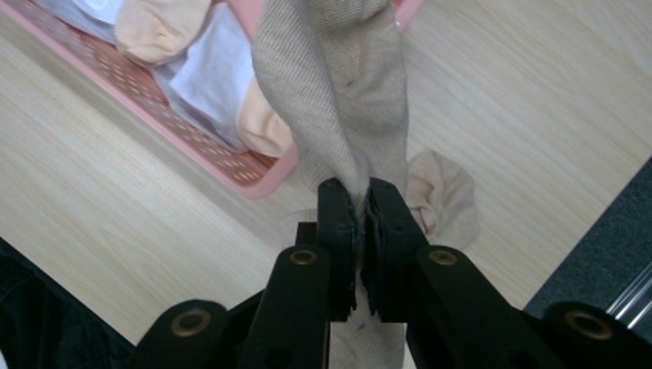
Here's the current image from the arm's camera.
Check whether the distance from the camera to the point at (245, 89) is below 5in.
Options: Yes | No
No
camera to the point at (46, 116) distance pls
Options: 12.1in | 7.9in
12.1in
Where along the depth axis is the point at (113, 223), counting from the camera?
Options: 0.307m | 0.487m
0.307m
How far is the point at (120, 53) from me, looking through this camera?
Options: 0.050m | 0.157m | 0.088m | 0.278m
0.278m
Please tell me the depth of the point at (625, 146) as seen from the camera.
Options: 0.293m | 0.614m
0.293m
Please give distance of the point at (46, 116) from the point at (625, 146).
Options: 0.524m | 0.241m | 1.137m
0.524m
